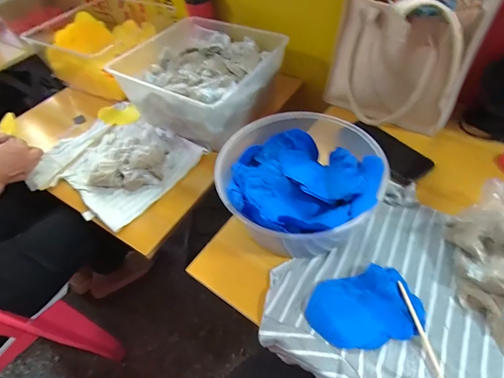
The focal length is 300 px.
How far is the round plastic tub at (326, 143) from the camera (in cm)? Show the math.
Opposite edges: (213, 177), (389, 177)
Physical span: about 26.5 cm
Span in the image = 389 - 213 = 176 px
Depth = focal length * physical span / span in the image = 300 * 26.5 / 176 = 45.2 cm
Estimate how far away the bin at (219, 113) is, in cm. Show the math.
Opposite edges: (111, 60), (258, 117)
Physical span: about 37.0 cm
Span in the image = sqrt((258 - 111)^2 + (117 - 60)^2) = 158 px
Depth = focal length * physical span / span in the image = 300 * 37.0 / 158 = 70.3 cm
